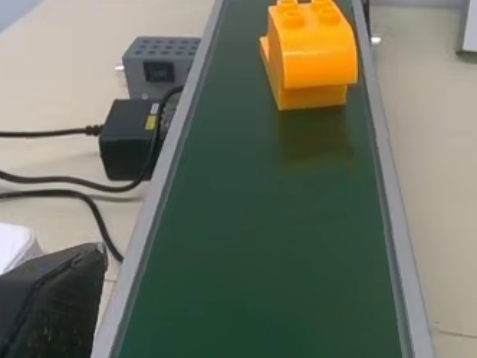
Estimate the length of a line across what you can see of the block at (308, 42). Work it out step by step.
Actual size ≈ 5.3 cm
Endpoints: (305, 1), (314, 109)
Size in the image = √((314 − 305)² + (109 − 1)²) = 108 px
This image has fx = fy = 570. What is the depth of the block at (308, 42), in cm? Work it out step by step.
Depth = focal length × actual size ÷ size in the image = 570 × 5.3 ÷ 108 = 28.0 cm
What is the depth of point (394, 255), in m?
0.198
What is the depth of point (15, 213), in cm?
34.3
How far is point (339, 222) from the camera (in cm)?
21.5
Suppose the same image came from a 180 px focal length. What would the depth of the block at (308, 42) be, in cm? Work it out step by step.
Depth = focal length × actual size ÷ size in the image = 180 × 5.3 ÷ 108 = 8.8 cm
